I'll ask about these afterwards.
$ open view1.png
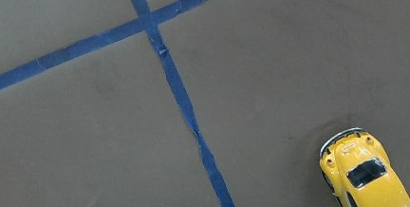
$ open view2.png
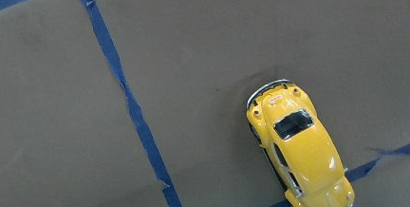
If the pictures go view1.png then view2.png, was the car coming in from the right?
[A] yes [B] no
A
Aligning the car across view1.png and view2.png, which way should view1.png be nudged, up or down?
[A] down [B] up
B
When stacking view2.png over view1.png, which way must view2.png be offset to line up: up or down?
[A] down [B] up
A
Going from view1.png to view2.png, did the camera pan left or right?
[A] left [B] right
B
